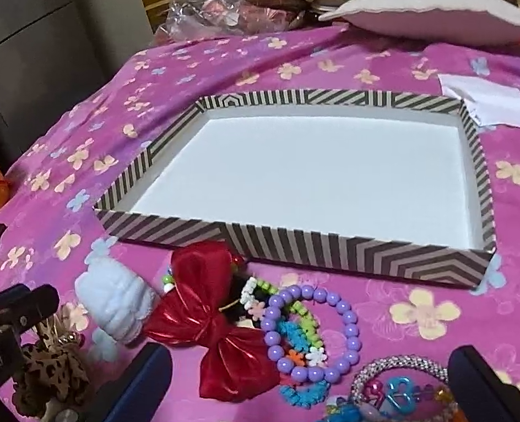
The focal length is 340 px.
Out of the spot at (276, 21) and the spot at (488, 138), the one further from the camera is the spot at (276, 21).
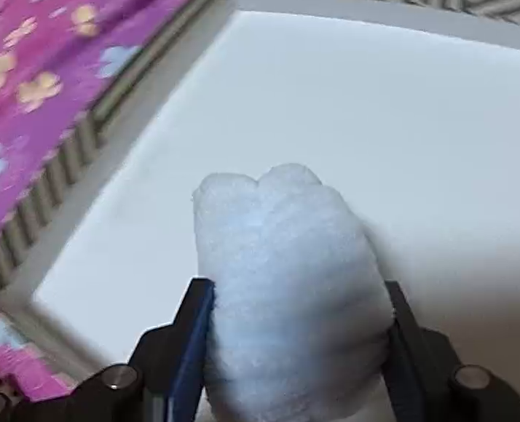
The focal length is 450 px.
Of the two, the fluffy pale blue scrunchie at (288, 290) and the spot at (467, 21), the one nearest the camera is the fluffy pale blue scrunchie at (288, 290).
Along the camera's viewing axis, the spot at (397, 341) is 9.4 cm out.
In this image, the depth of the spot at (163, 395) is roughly 7.7 cm.
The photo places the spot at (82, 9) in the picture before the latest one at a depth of 142.0 cm.
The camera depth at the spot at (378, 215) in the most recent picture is 17.3 cm.
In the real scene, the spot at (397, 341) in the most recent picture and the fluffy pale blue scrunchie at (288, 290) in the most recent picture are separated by 2.8 cm, point to point.
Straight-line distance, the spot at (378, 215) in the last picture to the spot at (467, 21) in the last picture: 11.4 cm.
